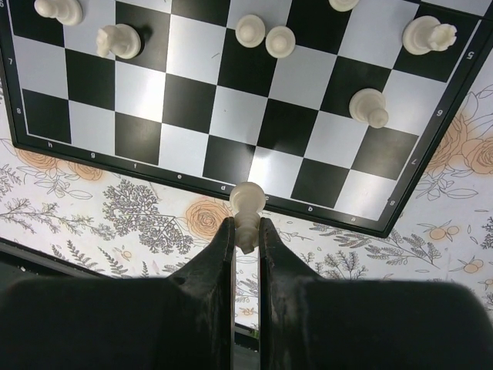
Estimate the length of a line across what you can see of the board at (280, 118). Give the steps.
Actual size ≈ 28.5 cm
Opposite edges: (10, 118), (451, 118)
Size in the image = 451 − 10 = 441 px
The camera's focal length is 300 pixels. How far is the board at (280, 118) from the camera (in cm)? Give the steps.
Depth = focal length × actual size / size in the image = 300 × 28.5 / 441 = 19.4 cm
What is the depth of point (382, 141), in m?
0.185
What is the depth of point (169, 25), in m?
0.167
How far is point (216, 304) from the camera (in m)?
0.064
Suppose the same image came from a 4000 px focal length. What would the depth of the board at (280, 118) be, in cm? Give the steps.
Depth = focal length × actual size / size in the image = 4000 × 28.5 / 441 = 258.5 cm
